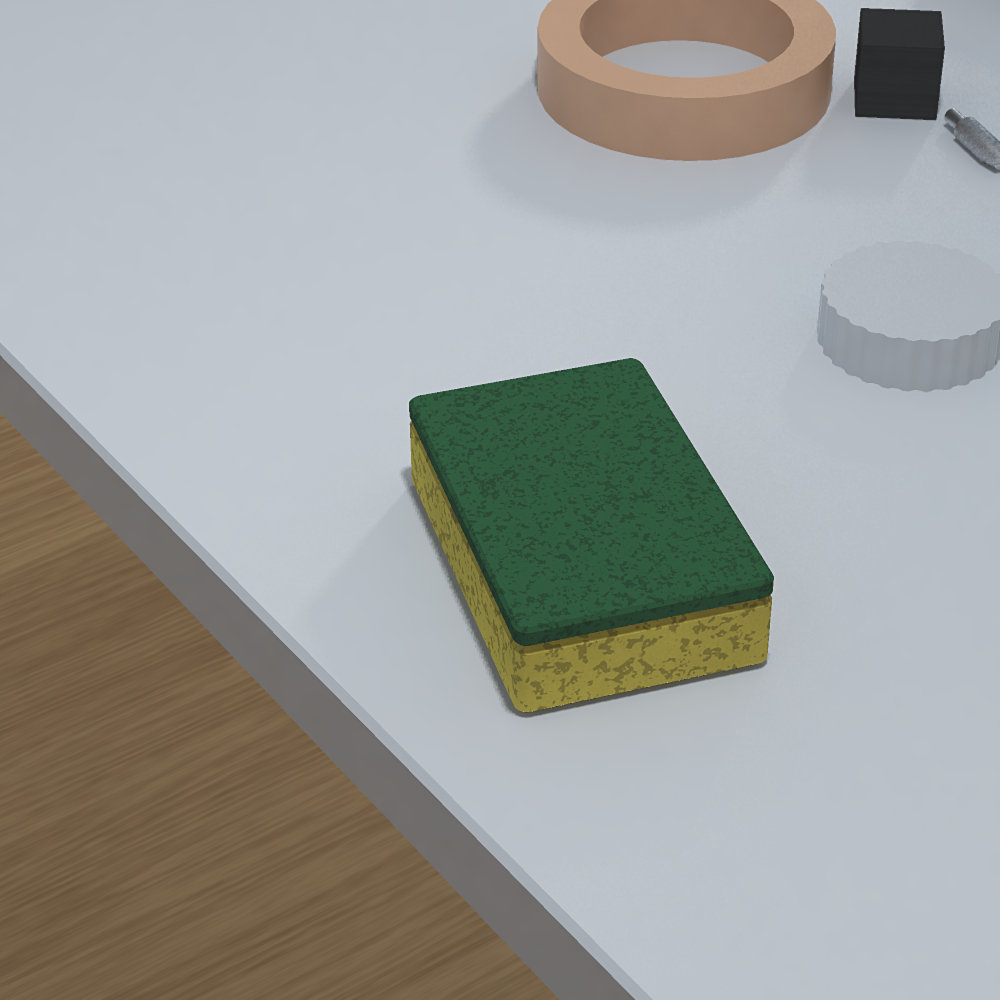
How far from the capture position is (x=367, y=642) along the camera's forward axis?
2.004ft

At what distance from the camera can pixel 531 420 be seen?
639 millimetres

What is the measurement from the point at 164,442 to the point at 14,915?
932mm

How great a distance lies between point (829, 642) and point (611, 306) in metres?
0.17

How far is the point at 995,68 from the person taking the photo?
0.86 meters

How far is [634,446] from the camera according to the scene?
0.63m

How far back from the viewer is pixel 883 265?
0.72 meters

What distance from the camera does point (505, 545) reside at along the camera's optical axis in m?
0.60

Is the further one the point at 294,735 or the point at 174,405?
the point at 294,735

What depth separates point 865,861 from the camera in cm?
54.8

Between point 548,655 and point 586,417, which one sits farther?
point 586,417

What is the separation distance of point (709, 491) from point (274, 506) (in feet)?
0.41

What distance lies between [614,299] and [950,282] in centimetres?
10.4

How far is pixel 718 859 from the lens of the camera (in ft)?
1.80

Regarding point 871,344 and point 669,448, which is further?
point 871,344

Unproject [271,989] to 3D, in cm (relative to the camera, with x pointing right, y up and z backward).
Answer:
(-14.4, -30.9, -148.9)

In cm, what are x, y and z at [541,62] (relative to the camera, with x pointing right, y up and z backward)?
(1.5, 15.4, -83.2)
